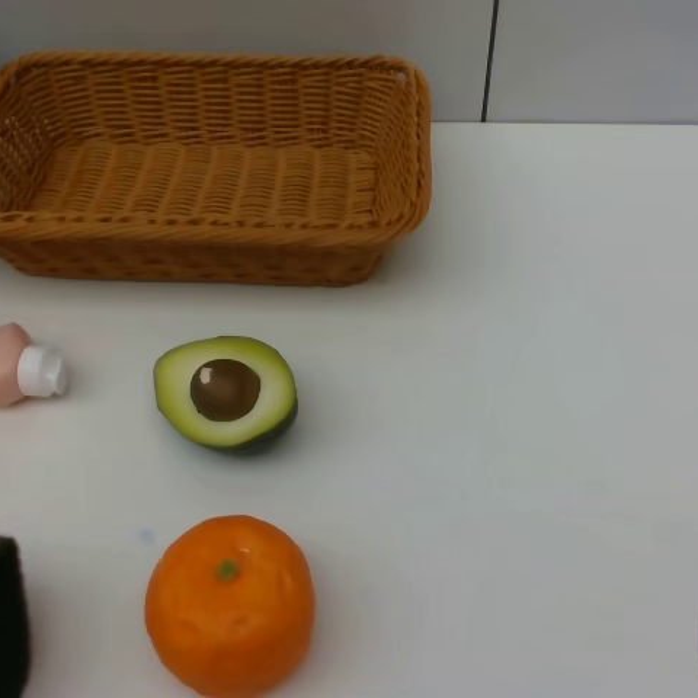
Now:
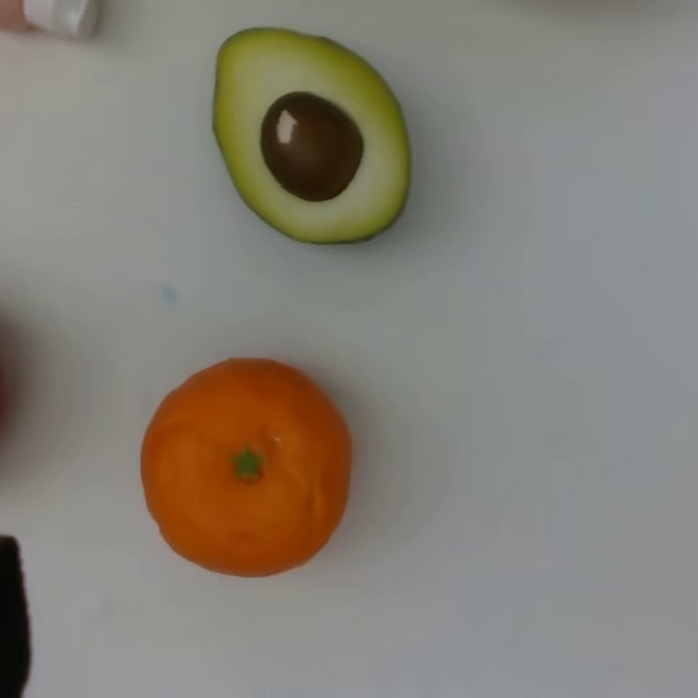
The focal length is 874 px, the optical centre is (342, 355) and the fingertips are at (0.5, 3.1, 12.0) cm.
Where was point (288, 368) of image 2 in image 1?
[242, 516]
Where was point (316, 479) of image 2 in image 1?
[282, 564]
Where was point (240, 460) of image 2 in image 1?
[221, 568]
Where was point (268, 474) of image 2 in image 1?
[244, 572]
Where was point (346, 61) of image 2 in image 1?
[237, 341]
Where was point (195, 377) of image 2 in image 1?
[176, 541]
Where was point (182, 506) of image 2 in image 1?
[184, 614]
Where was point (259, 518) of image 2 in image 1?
[245, 602]
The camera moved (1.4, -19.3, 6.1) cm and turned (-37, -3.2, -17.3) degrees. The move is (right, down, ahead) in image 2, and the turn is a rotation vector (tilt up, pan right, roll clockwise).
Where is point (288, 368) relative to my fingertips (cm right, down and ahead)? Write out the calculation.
In image 1: (242, 516)
Lens distortion: small
Corrected for the turn = (242, 516) rotated by (37, 3.2, 17.3) degrees = (330, -107)
Parallax in y = -107 - 368 = -475 px
Pixels from centre = -107 - 355 = -462 px
Depth = (focal length * move down - pixels from centre * move ahead) / parallax = (874 * (-19.3) - (-462) * 6.1) / (-475) = (-16868.2 - (-2818.2)) / (-475) = -14050 / (-475) = 29.6 cm
Right of the camera = (x - centre x) * depth / focal length = (288 - 342) * 29.6 / 874 = -1.8 cm
Down from the camera = (y - centre y) * depth / focal length = (368 - 355) * 29.6 / 874 = 0.4 cm
From the fingertips = (right, down, depth) - fingertips = (-1.8, 0.4, 29.6) - (0.5, 3.1, 12.0) = (-2.3, -2.7, 17.6) cm
Between the fingers? no
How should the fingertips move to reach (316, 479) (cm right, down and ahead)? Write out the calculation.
In image 1: (282, 564)
Lens distortion: small
Corrected for the turn = (282, 564) rotated by (37, 3.2, 17.3) degrees = (358, -39)
Parallax in y = -39 - 479 = -518 px
Pixels from centre = -39 - 355 = -394 px
Depth = (focal length * move down - pixels from centre * move ahead) / parallax = (874 * (-19.3) - (-394) * 6.1) / (-518) = (-16868.2 - (-2403.4)) / (-518) = -14464.8 / (-518) = 27.9 cm
Right of the camera = (x - centre x) * depth / focal length = (316 - 342) * 27.9 / 874 = -0.8 cm
Down from the camera = (y - centre y) * depth / focal length = (479 - 355) * 27.9 / 874 = 4.0 cm
From the fingertips = (right, down, depth) - fingertips = (-0.8, 4.0, 27.9) - (0.5, 3.1, 12.0) = (-1.3, 0.9, 15.9) cm
Between the fingers? no
